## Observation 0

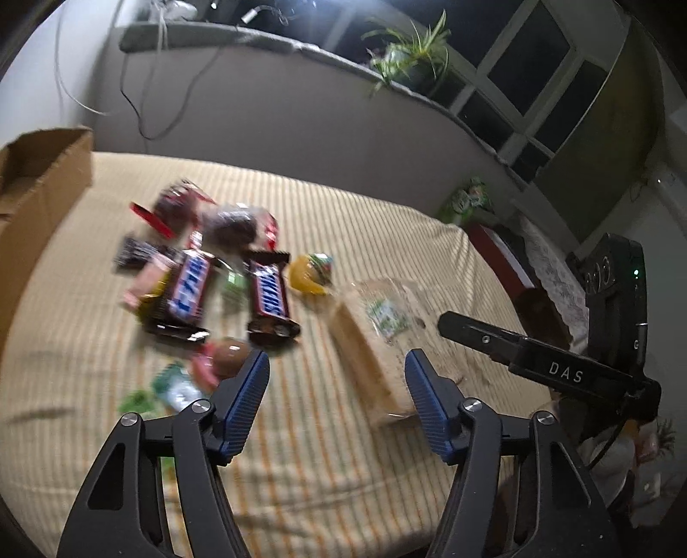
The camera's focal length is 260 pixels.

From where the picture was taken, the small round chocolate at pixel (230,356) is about 148 mm away.
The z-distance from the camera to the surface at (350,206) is 354 mm.
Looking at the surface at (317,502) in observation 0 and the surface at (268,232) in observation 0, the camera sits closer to the surface at (317,502) in observation 0.
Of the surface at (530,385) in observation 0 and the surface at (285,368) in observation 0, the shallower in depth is the surface at (285,368) in observation 0.
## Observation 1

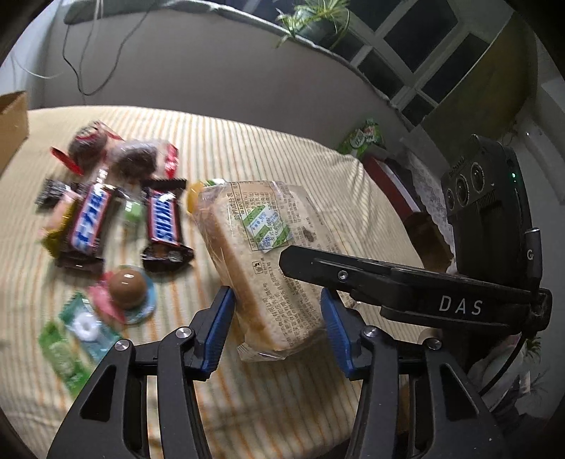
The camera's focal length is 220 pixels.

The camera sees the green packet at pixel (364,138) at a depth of 814 mm.
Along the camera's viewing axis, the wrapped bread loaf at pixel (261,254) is 121 mm out.
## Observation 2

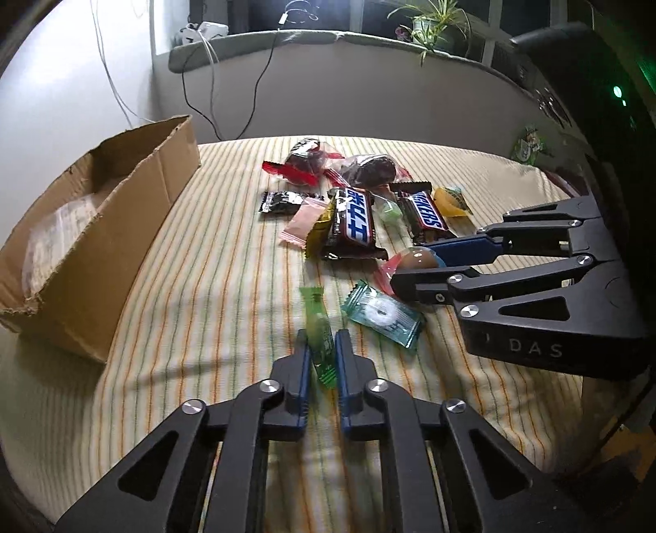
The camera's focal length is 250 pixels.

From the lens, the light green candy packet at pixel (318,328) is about 114 mm away.
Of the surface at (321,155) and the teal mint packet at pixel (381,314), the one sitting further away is the surface at (321,155).
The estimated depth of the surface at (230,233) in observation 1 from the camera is 115 mm.
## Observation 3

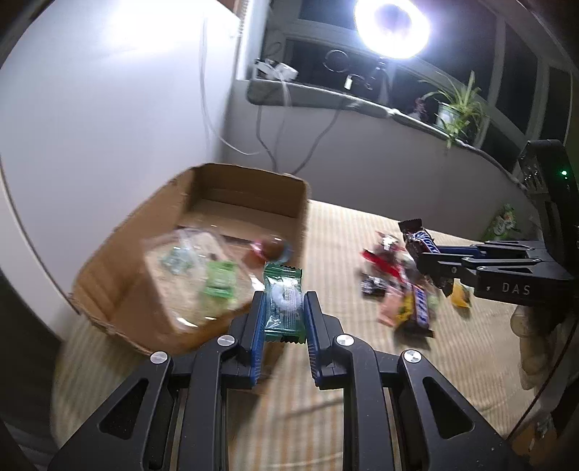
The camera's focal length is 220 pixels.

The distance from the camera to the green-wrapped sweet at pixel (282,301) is 118 mm.
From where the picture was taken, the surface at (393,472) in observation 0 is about 150 mm away.
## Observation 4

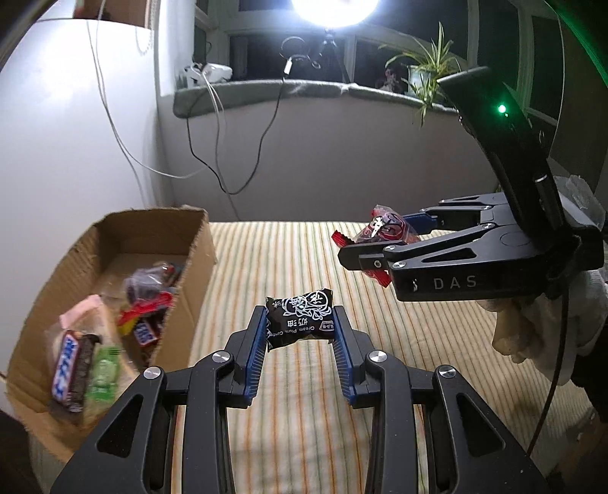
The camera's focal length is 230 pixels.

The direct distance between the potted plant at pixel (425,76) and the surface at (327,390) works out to 739 mm.
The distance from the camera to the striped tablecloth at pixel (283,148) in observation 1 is 323 mm.
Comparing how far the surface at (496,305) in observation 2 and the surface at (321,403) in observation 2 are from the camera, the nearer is the surface at (496,305) in observation 2.
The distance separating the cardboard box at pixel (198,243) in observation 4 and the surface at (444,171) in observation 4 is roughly 767 mm.
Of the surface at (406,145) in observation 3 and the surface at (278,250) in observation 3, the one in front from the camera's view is the surface at (278,250) in observation 3.
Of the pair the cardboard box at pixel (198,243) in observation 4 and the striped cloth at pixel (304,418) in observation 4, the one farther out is the cardboard box.
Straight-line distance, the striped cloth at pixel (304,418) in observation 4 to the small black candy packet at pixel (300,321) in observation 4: 95 mm.
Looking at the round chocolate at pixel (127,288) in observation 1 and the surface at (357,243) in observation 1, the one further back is the surface at (357,243) in observation 1.
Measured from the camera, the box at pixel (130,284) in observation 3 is 188 mm away.
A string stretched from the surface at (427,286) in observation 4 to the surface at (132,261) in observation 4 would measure 311 mm.
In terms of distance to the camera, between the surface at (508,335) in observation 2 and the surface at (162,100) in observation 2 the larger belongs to the surface at (162,100) in observation 2.
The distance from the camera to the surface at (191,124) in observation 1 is 255 mm.
